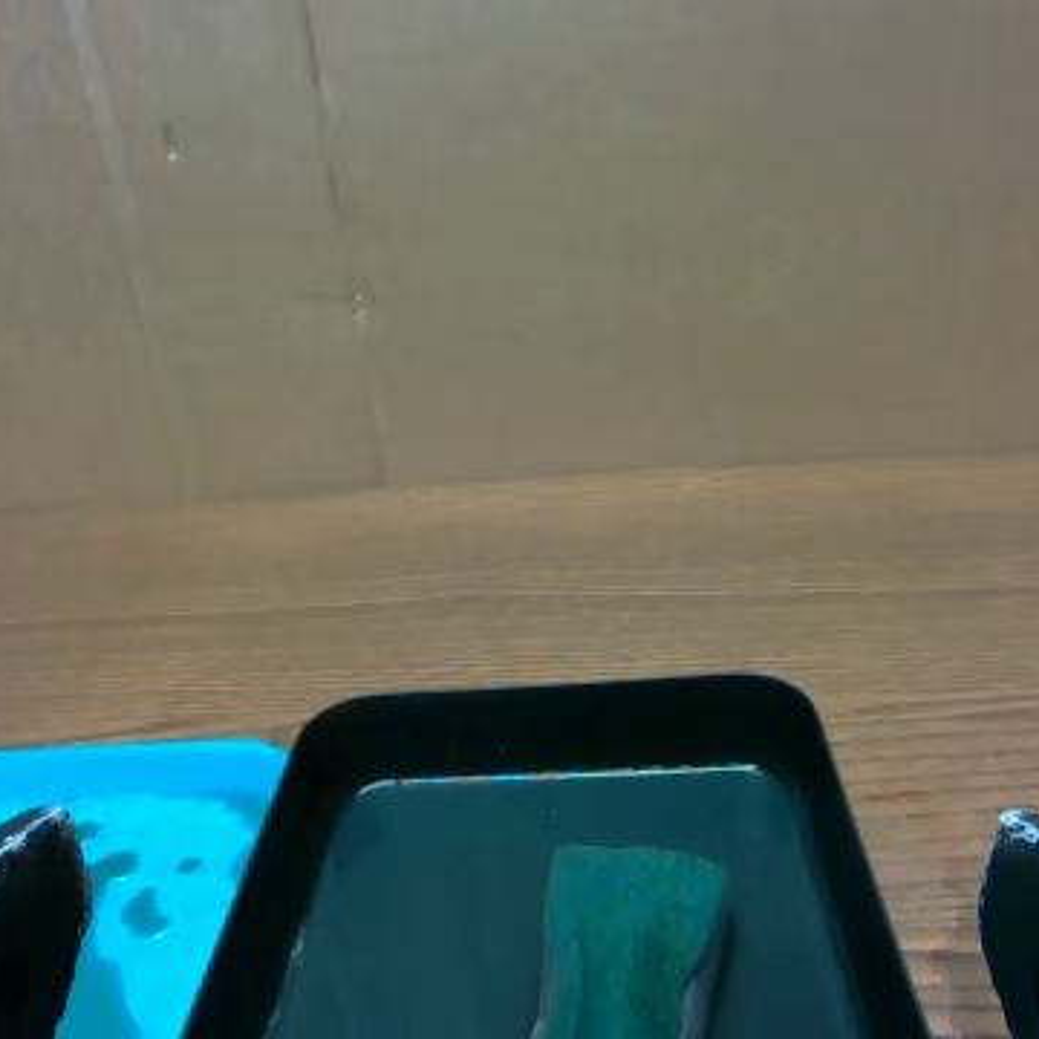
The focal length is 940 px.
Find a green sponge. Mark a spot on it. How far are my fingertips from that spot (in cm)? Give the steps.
Where the fingertips would meet: pixel (526, 859), depth ≈ 9.5 cm
Green sponge: pixel (636, 910), depth ≈ 30.0 cm
Ahead = object depth − fingertip depth = 30.0 − 9.5 = 20.5 cm
Right of the fingertips ≈ 3.5 cm
Down from the fingertips ≈ 9.2 cm
Straight-line distance = √(ahead² + right² + down²) = √(20.5² + 3.5² + 9.2²) = 22.7 cm
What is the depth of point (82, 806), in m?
0.380
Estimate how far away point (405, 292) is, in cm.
60.0
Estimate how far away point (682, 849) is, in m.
0.327
